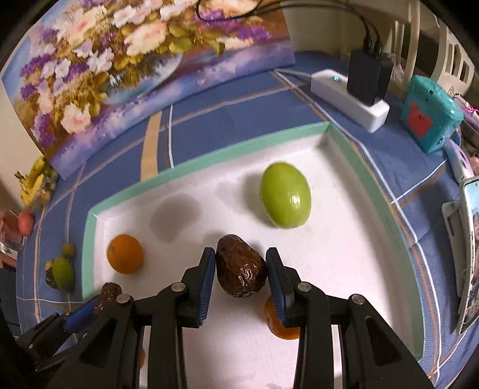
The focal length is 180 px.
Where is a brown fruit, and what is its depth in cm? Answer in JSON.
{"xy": [242, 270], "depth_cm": 10.0}
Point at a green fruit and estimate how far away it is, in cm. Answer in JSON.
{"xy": [285, 193], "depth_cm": 11.9}
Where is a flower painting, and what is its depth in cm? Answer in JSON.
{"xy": [127, 69], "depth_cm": 20.2}
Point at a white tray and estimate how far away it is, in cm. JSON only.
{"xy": [178, 212], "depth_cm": 17.2}
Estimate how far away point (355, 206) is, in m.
0.136
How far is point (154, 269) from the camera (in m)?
0.152
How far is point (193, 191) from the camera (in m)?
0.179
